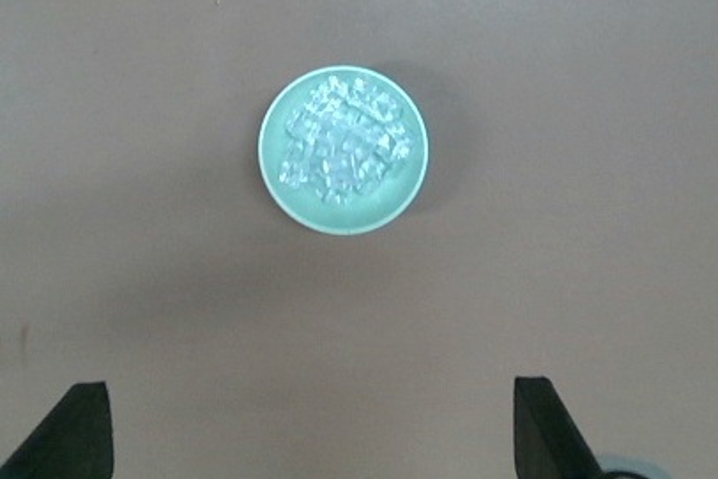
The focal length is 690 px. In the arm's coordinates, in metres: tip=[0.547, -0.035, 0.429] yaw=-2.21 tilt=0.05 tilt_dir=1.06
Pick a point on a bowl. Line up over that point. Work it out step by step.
Bowl: at (363, 214)
Spot straight below the gripper: (366, 154)
Offset right in the image ≈ -0.004 m
Offset up in the image ≈ -0.049 m
Image right, in the arm's axes = (cos(yaw), sin(yaw)) = (cos(-2.21), sin(-2.21)) = (-0.597, -0.803)
Image up, in the arm's axes = (-sin(yaw), cos(yaw)) = (0.803, -0.597)
Move = offset right × image right + offset up × image up = -0.004 × (-0.597, -0.803) + (-0.049) × (0.803, -0.597) = (-0.037, 0.032) m
Goal = tip + move = (0.547, -0.035) + (-0.037, 0.032) = (0.510, -0.003) m
Length of the move = √((-0.037)² + 0.032²) = 0.049 m
Already lined up (within 0.02 m)? 0.049 ≥ 0.02, so no
